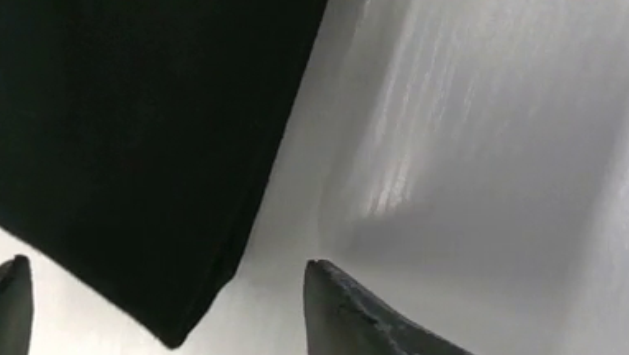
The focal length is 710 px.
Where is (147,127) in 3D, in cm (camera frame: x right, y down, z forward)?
(-3.9, -1.2, 16.1)

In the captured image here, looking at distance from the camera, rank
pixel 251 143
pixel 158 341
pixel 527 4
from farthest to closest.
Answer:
pixel 158 341
pixel 251 143
pixel 527 4

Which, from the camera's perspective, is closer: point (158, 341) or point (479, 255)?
point (479, 255)

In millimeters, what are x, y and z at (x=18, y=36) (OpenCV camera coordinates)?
(-74, -35, 168)

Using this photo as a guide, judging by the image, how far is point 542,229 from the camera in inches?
5.49

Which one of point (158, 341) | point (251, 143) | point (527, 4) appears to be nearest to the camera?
point (527, 4)

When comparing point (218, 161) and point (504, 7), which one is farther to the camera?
point (218, 161)

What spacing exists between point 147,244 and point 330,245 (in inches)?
1.81

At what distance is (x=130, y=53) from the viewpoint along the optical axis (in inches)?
6.21

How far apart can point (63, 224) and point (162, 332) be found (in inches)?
1.51

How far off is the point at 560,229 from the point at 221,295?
0.246 feet

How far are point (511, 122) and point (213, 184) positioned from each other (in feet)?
0.206

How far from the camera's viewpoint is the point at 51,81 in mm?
168

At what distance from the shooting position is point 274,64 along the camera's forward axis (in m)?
0.147

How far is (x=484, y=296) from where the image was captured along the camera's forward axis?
0.146m

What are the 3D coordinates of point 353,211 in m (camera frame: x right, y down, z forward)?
(0.007, 0.007, 0.151)

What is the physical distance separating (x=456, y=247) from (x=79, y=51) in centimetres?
9.5

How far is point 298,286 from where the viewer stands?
160 millimetres

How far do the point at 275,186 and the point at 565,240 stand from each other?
0.187 feet

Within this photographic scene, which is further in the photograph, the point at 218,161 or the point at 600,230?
the point at 218,161

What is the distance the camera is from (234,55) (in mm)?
149

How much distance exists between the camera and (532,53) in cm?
13.3

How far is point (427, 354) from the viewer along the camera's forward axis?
98 mm
